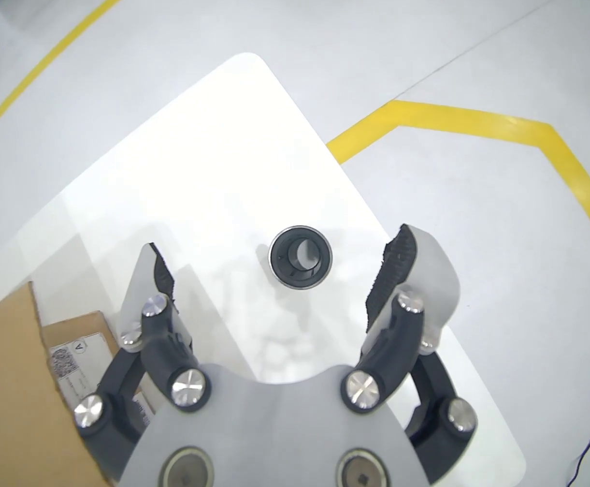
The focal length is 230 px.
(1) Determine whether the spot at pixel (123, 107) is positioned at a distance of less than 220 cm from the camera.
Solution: yes
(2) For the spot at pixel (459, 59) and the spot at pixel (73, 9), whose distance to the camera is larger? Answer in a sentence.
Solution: My answer is the spot at pixel (73, 9).
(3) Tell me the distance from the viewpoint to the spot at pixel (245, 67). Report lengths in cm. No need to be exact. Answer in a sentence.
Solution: The camera is 25 cm from the spot at pixel (245, 67).
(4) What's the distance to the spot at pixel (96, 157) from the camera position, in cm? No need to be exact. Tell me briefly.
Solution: Somewhere near 99 cm.
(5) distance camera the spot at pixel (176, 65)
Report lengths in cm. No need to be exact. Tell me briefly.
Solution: Around 95 cm.
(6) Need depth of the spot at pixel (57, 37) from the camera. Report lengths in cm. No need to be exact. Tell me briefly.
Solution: Estimated at 108 cm.
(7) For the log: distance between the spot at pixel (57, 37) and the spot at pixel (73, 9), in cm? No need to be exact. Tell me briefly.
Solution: Around 20 cm, point to point.
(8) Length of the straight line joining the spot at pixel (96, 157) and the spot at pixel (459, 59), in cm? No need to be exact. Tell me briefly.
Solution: roughly 162 cm
